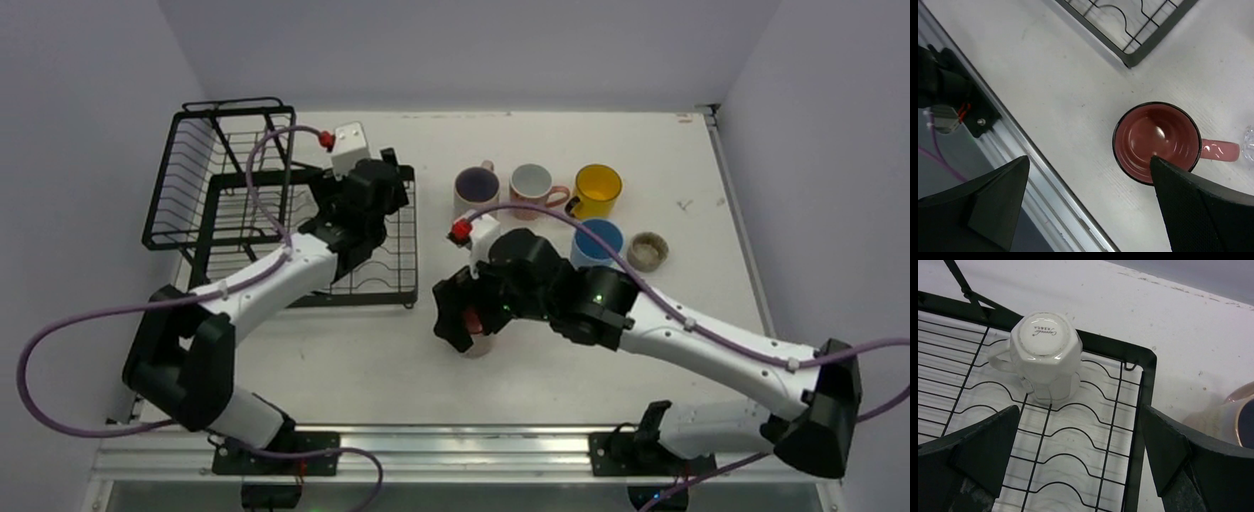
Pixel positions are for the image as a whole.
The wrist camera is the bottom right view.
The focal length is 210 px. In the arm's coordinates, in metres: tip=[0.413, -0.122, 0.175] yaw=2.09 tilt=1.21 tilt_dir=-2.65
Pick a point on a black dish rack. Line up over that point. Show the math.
Black dish rack: at (1146, 391)
Where the gripper would land: (1073, 443)
Error right in the image ≈ 0.098 m
Error up in the image ≈ 0.066 m
Image right, in the arm's axes = (cos(yaw), sin(yaw)) = (cos(2.09), sin(2.09)) = (-0.496, 0.868)
Image up, in the arm's axes = (-sin(yaw), cos(yaw)) = (-0.868, -0.496)
Move = error right × image right + error up × image up = 0.098 × (-0.496, 0.868) + 0.066 × (-0.868, -0.496) = (-0.106, 0.052) m
Target = tip + move = (0.413, -0.122) + (-0.106, 0.052) = (0.307, -0.070) m
Distance to move = √((-0.106)² + 0.052²) = 0.118 m
Already lined up (within 0.02 m)? 0.118 ≥ 0.02, so no
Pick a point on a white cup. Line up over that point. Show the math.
White cup: at (1044, 354)
Where the gripper would land: (1073, 443)
Error right in the image ≈ -0.031 m
Error up in the image ≈ 0.063 m
Image right, in the arm's axes = (cos(yaw), sin(yaw)) = (cos(2.09), sin(2.09)) = (-0.496, 0.868)
Image up, in the arm's axes = (-sin(yaw), cos(yaw)) = (-0.868, -0.496)
Move = error right × image right + error up × image up = -0.031 × (-0.496, 0.868) + 0.063 × (-0.868, -0.496) = (-0.039, -0.058) m
Target = tip + move = (0.413, -0.122) + (-0.039, -0.058) = (0.374, -0.180) m
Distance to move = √((-0.039)² + (-0.058)²) = 0.070 m
Already lined up (within 0.02 m)? 0.070 ≥ 0.02, so no
